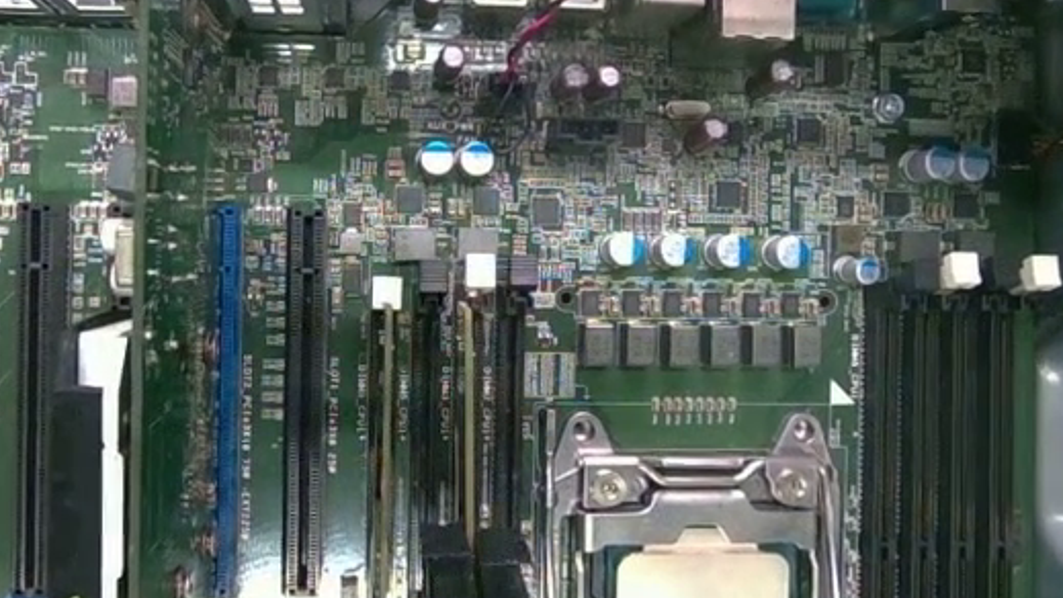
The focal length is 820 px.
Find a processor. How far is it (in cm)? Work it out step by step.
Location: (697, 596)
Endpoints: (617, 587), (789, 589)
Span in pixels = √((789 − 617)² + (589 − 587)²) = 172 px
Real span ≈ 4.3 cm
Distance = focal length × real span / span in pixels = 820 × 4.3 / 172 = 20.5 cm
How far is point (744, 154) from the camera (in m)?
0.20
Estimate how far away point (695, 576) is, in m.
0.19
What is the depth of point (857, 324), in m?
0.20
